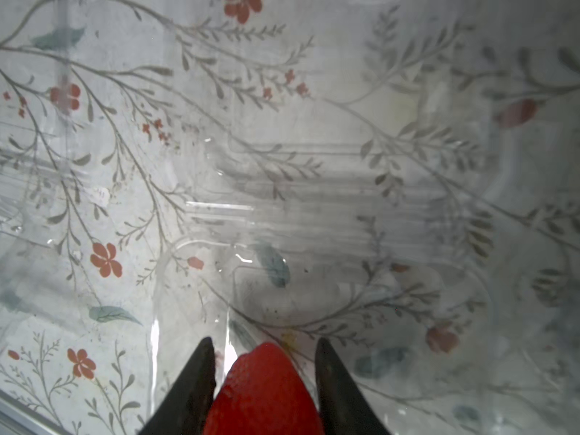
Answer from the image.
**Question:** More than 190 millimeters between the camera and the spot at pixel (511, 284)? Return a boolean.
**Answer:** False

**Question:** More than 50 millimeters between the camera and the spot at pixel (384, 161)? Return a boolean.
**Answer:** True

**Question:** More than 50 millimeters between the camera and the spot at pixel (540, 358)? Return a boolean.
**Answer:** True

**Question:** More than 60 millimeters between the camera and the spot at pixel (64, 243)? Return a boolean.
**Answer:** True

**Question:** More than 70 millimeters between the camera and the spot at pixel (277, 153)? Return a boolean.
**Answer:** True

